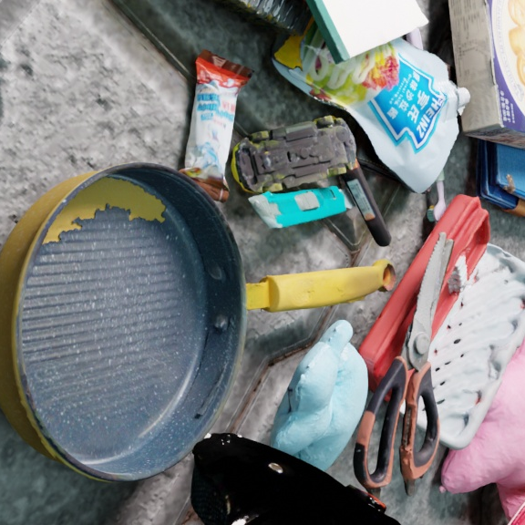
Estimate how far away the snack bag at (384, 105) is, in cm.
70.2
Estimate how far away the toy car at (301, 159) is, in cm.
65.6
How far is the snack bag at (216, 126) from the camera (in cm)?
61.2
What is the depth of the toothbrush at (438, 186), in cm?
78.4
